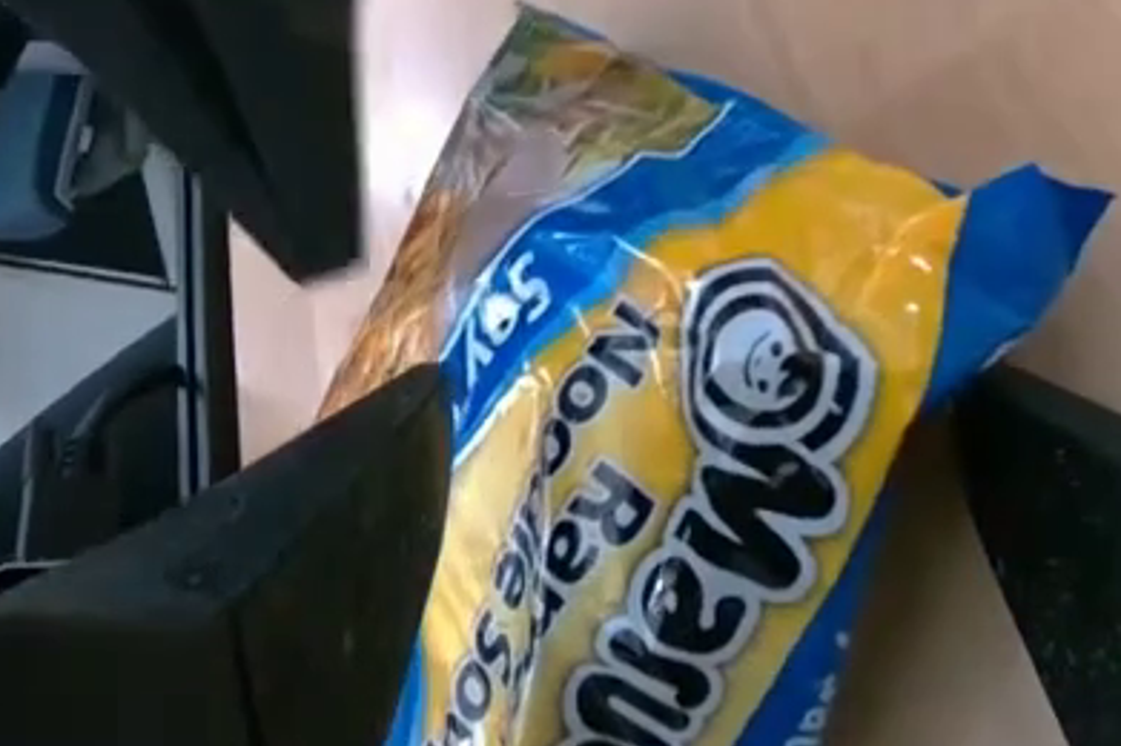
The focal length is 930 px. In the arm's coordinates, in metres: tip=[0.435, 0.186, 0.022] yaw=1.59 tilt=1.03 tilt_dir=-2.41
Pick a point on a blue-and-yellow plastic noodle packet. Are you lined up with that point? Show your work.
Blue-and-yellow plastic noodle packet: at (700, 294)
Spot straight below the gripper: (713, 407)
Error right in the image ≈ 0.010 m
Error up in the image ≈ 0.010 m
Image right, in the arm's axes = (cos(yaw), sin(yaw)) = (cos(1.59), sin(1.59)) = (-0.019, 1.000)
Image up, in the arm's axes = (-sin(yaw), cos(yaw)) = (-1.000, -0.019)
Move = error right * image right + error up * image up = 0.010 * (-0.019, 1.000) + 0.010 * (-1.000, -0.019) = (-0.010, 0.010) m
New position = tip + move = (0.435, 0.186) + (-0.010, 0.010) = (0.425, 0.196) m
Length of the move = sqrt((-0.010)^2 + 0.010^2) = 0.014 m
Lined up (within 0.02 m)? 0.014 < 0.02, so yes
